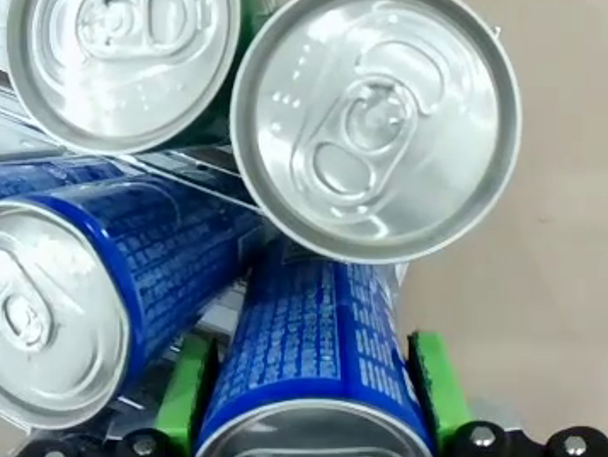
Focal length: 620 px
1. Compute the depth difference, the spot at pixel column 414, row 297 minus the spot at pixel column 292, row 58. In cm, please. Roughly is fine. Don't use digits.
fifteen centimetres
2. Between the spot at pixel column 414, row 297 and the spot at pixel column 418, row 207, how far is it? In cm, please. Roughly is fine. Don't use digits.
fifteen centimetres
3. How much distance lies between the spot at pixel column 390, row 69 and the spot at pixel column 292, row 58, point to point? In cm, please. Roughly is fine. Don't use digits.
two centimetres
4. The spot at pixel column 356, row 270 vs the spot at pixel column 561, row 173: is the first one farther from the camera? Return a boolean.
false
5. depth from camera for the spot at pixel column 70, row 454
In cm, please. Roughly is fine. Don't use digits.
ten centimetres
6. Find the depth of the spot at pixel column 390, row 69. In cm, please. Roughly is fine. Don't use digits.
eleven centimetres
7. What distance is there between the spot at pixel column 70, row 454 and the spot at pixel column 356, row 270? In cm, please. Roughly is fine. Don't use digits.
ten centimetres
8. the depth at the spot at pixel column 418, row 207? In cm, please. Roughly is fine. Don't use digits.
eleven centimetres
